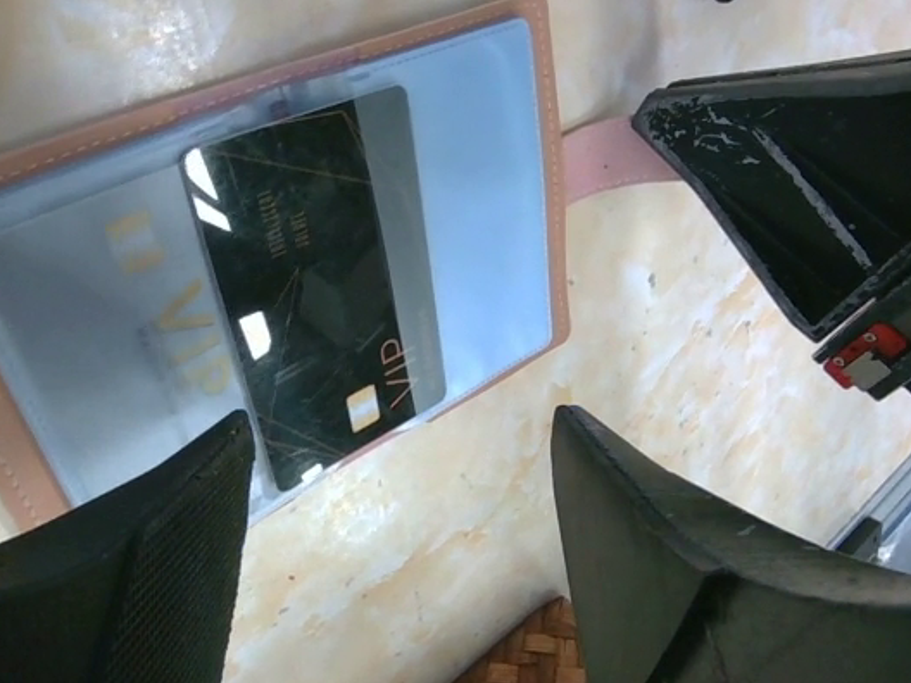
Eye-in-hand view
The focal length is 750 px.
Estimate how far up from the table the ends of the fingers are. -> 4.7 centimeters
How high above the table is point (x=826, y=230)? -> 6.9 centimeters
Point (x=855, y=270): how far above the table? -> 7.8 centimeters
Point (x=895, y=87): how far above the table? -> 7.8 centimeters
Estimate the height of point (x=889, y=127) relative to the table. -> 7.7 centimeters
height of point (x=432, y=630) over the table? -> 0.0 centimeters
